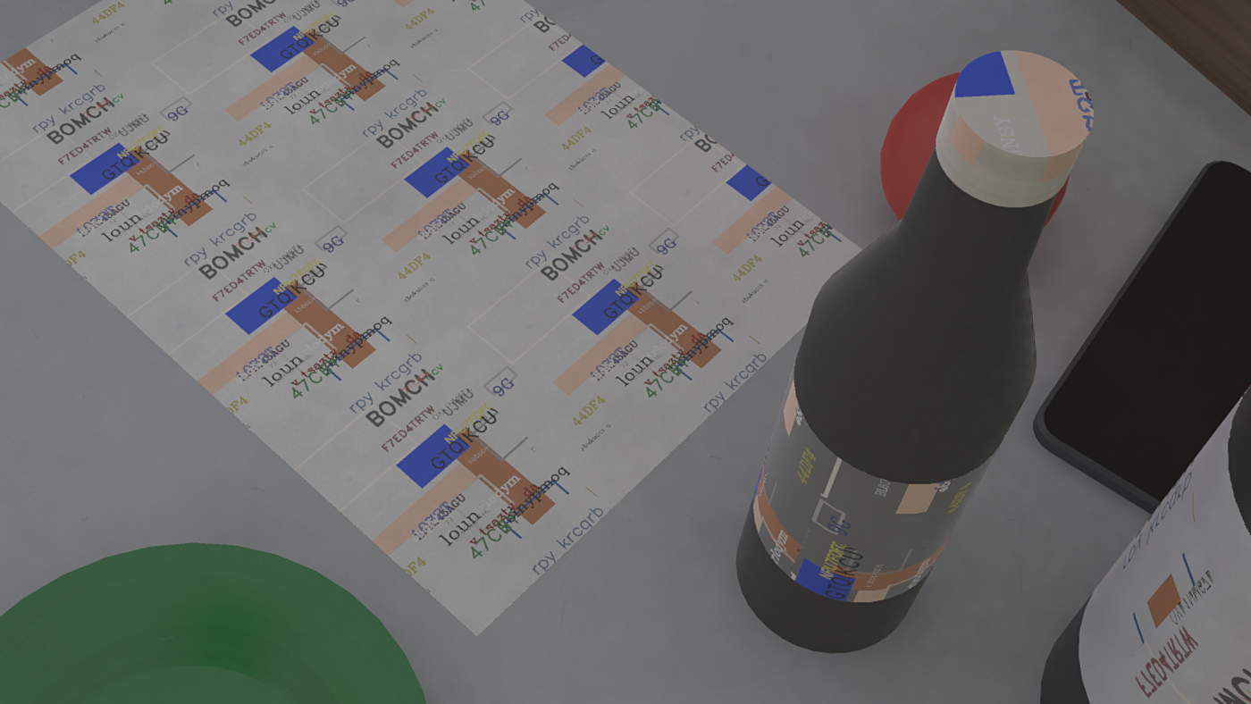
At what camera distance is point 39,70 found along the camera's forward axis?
63.2 centimetres

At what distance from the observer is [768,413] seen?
0.57m

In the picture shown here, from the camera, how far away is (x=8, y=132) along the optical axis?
2.015ft

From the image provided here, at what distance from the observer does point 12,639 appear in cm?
48.9

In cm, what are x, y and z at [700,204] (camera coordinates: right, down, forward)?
(2.8, -5.6, 62.3)

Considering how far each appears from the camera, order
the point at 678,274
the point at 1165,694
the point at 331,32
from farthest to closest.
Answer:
the point at 331,32 > the point at 678,274 > the point at 1165,694

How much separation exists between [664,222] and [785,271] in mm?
49

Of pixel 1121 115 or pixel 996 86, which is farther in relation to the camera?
pixel 1121 115

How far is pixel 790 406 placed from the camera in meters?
0.45

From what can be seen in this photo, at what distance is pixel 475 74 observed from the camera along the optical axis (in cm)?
64.8

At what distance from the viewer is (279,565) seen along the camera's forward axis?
0.51m

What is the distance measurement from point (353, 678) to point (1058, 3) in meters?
0.41

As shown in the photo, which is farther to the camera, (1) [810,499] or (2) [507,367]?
(2) [507,367]

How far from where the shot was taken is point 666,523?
1.801 ft

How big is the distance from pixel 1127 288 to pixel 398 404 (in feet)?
0.88

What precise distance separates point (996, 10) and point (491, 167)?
0.752ft

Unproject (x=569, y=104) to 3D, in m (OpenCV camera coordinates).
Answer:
(-0.022, -0.097, 0.644)
